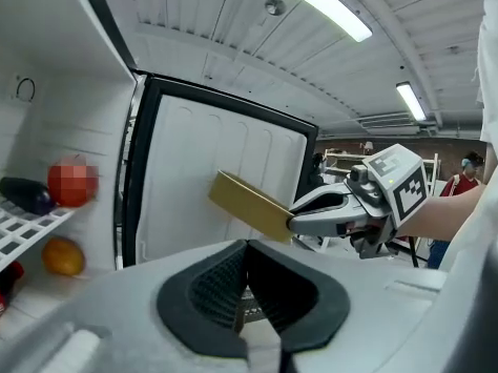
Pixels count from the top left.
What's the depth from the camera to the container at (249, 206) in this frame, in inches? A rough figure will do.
9 in from the camera.
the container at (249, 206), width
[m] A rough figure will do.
It's about 0.05 m across.
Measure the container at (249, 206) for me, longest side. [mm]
Looks like 124 mm.
